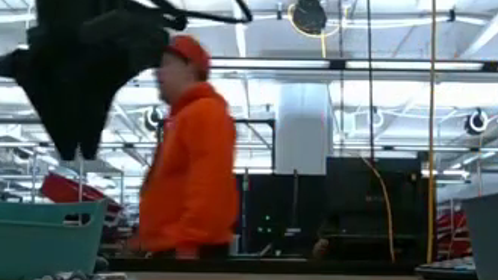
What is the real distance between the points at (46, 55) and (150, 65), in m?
0.091
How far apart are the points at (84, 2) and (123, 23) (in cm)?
7.4
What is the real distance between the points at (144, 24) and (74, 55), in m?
0.087
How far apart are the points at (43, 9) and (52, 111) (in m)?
0.079
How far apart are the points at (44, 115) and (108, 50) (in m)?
0.086
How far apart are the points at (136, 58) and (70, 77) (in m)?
0.099
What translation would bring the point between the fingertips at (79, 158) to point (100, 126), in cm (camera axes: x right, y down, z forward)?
2.3, -2.4, -1.7
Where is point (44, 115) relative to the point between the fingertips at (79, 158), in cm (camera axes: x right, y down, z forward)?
-2.8, -3.4, -0.2
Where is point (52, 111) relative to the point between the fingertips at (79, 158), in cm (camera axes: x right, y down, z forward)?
-2.4, -3.9, 0.4
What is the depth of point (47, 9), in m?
0.373
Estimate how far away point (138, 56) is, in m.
0.441
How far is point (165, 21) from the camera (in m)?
0.352
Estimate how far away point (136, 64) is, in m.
0.457
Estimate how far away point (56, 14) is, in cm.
37.2
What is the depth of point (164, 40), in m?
0.351
